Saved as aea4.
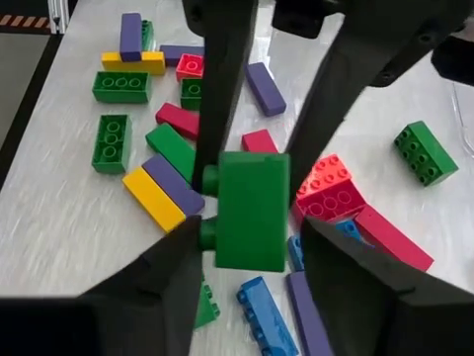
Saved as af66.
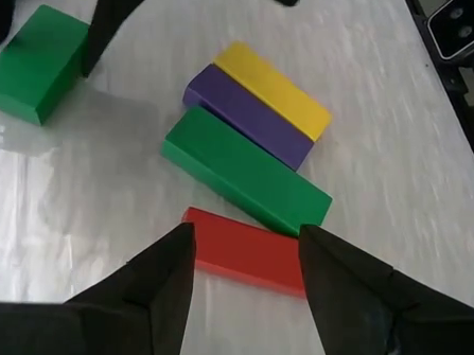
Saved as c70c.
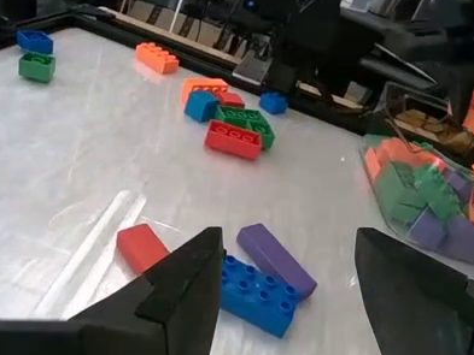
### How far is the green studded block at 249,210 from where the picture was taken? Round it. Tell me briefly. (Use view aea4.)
Close to 4 inches.

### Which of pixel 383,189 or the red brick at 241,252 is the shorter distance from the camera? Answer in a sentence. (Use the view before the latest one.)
The red brick at 241,252 is nearer the lens.

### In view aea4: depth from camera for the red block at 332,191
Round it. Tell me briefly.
Estimated at 13 inches.

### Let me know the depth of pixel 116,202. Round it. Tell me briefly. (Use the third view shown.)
Approximately 13 inches.

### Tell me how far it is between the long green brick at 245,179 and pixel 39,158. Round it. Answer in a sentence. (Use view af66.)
My estimate is 4 inches.

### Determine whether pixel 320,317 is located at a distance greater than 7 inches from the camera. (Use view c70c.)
yes

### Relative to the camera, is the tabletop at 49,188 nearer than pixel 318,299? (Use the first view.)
no

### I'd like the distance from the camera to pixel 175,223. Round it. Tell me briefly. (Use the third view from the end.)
Close to 12 inches.

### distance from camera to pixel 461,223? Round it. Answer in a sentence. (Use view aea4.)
Its depth is about 14 inches.

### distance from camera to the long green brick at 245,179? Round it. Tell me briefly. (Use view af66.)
7 inches.

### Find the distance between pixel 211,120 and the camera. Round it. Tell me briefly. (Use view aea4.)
About 4 inches.

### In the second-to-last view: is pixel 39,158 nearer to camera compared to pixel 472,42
yes

